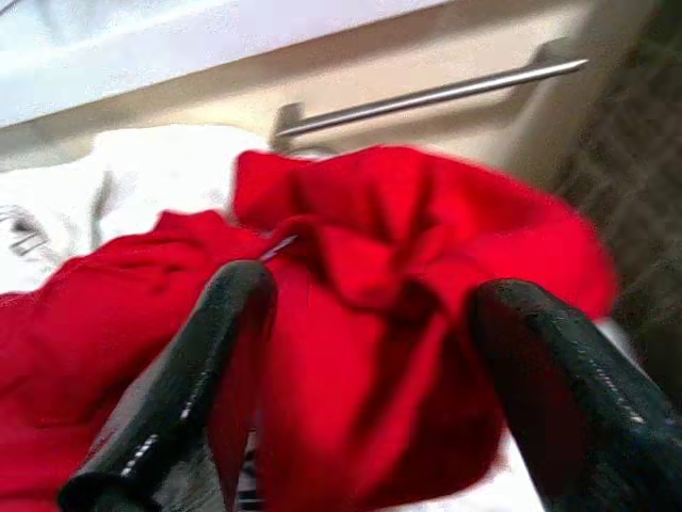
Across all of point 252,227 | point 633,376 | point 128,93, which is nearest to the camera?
point 633,376

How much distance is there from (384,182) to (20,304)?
0.173 meters

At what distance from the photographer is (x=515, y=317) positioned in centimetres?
8.0

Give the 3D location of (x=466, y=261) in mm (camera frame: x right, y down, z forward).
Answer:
(31, 3, 106)

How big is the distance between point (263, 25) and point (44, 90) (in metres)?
0.155

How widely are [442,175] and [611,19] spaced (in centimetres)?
21.4

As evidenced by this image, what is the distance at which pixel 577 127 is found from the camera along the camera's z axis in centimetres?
33.9

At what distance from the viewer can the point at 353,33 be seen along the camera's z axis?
271 mm

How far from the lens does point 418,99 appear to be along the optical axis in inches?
11.76

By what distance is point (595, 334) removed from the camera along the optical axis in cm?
7.0

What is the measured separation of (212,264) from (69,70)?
0.183m

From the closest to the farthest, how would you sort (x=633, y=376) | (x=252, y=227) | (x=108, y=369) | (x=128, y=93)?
(x=633, y=376) < (x=108, y=369) < (x=252, y=227) < (x=128, y=93)

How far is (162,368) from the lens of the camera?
0.064 meters

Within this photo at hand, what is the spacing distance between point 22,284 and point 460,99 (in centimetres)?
30.2

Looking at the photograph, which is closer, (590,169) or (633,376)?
(633,376)

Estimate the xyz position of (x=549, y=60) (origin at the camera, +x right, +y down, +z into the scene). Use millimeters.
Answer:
(137, -124, 283)

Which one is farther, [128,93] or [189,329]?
[128,93]

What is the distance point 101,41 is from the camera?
10.51 inches

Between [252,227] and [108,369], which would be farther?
[252,227]

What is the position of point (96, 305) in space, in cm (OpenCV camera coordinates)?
(-10.0, 2.3, 17.6)

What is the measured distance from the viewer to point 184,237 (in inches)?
8.34

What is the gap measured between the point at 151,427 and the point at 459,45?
0.296 meters

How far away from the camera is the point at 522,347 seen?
0.078m
